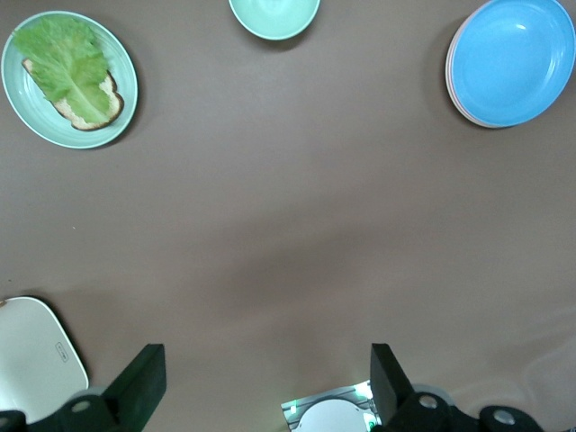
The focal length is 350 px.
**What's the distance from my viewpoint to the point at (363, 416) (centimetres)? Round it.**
Around 71 cm.

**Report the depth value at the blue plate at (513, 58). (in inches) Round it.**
Its depth is about 23 in.

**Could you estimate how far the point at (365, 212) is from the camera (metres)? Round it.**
It's about 0.63 m away.

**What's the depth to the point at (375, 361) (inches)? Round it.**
I'd estimate 5 in.

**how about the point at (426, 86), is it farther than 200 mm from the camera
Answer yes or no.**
yes

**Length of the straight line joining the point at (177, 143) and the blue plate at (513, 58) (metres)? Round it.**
About 0.58 m apart.

